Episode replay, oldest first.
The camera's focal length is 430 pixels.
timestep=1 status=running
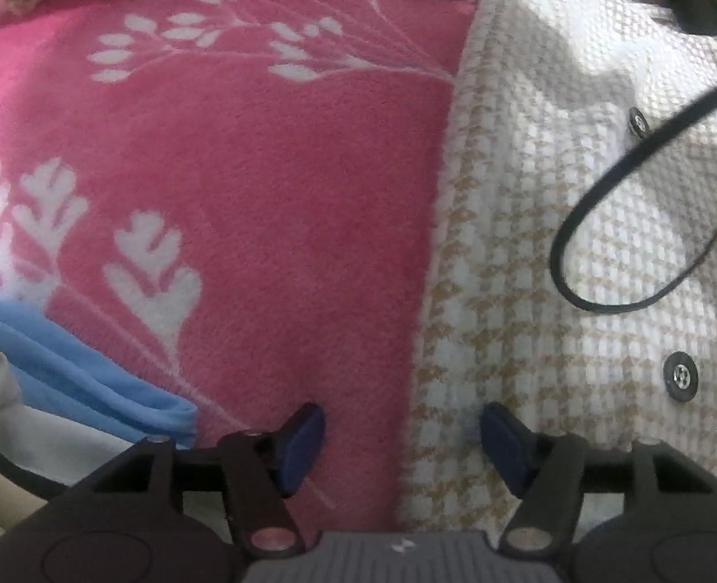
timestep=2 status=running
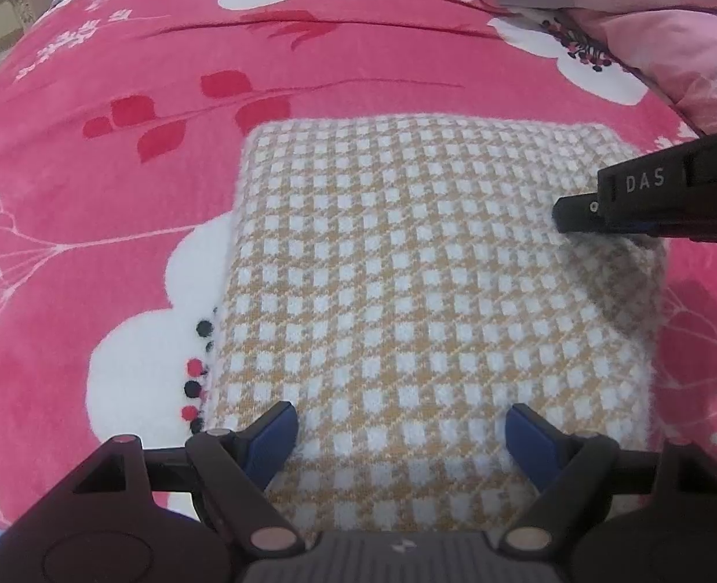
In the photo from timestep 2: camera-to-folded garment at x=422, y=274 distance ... 19.2cm.
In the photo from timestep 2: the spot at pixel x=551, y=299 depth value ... 18.6cm.
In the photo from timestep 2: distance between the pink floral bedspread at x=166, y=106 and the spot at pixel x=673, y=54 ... 47.2cm.
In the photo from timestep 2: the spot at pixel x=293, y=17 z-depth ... 40.0cm.
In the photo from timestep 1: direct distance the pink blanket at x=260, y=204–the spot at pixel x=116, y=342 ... 8.6cm.
